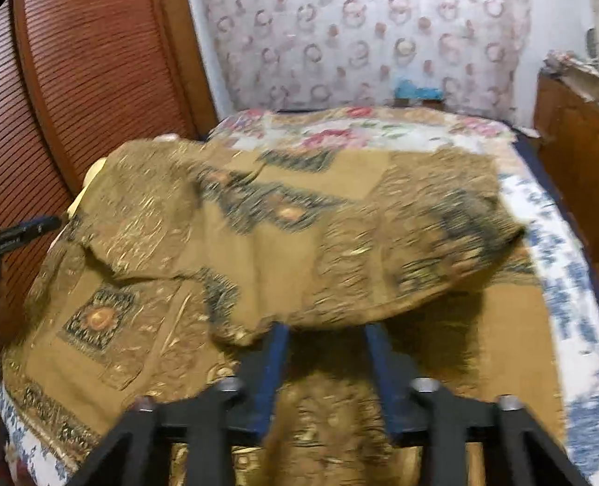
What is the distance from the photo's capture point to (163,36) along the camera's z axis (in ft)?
3.174

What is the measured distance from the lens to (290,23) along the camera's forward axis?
5.049 feet

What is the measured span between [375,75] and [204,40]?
1.268 metres

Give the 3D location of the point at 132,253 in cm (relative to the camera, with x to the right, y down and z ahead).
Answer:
(-20.3, 1.0, 31.0)

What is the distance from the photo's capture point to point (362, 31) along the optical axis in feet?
4.794

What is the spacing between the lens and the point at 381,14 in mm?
1340

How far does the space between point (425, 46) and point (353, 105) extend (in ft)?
2.176

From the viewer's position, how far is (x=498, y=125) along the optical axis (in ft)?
3.444

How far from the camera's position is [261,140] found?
1.234m

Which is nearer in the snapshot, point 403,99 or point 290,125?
point 290,125

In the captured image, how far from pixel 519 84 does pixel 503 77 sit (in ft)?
0.404

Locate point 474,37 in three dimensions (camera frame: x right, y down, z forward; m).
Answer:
(1.003, -1.275, 1.188)

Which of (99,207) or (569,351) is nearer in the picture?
(569,351)

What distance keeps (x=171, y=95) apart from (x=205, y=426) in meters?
1.427

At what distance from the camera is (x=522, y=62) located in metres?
1.140

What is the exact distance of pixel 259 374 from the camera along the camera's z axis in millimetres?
81

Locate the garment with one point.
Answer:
(282, 229)

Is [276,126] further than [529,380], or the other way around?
[276,126]
